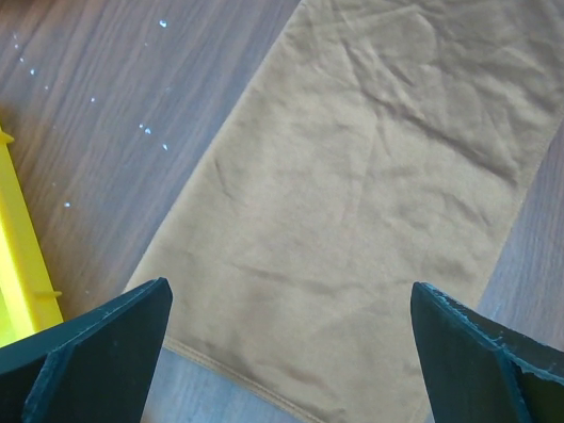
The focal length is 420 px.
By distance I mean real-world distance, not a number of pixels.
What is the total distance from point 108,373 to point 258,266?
211mm

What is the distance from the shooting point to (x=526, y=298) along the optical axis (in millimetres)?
306

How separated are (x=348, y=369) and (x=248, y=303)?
8.7 centimetres

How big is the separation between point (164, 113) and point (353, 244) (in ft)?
0.598

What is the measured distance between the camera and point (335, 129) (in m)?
0.335

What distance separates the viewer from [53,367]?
0.273ft

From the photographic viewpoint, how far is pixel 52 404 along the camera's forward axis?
8.3cm

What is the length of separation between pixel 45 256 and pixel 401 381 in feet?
0.917

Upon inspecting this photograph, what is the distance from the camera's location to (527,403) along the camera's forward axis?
0.067 metres

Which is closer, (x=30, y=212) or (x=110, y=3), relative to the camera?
(x=30, y=212)

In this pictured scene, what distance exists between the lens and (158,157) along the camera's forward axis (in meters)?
0.333

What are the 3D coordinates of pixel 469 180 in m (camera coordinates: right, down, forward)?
(0.151, -0.025, 0.325)

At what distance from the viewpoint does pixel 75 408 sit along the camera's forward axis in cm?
9.0

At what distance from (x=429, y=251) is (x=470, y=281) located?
0.129 ft

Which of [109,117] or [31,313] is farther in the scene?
[109,117]

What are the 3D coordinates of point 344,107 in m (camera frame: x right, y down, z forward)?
(0.052, -0.085, 0.339)

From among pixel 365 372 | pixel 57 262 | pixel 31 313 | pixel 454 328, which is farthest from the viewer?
pixel 57 262

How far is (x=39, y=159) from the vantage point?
33.4 centimetres

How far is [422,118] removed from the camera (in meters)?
0.336

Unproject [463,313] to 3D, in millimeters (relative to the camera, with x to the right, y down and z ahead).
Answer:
(49, 27, 107)

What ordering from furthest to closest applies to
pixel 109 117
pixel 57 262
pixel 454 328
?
pixel 109 117 → pixel 57 262 → pixel 454 328

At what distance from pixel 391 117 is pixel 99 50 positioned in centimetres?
24.5
